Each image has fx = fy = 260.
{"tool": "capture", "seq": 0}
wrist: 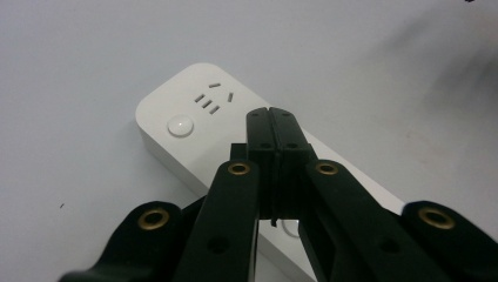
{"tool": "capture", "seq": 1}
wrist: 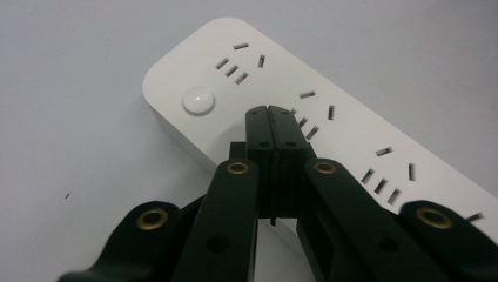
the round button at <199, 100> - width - 1.4 cm
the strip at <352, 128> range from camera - 11.6 cm
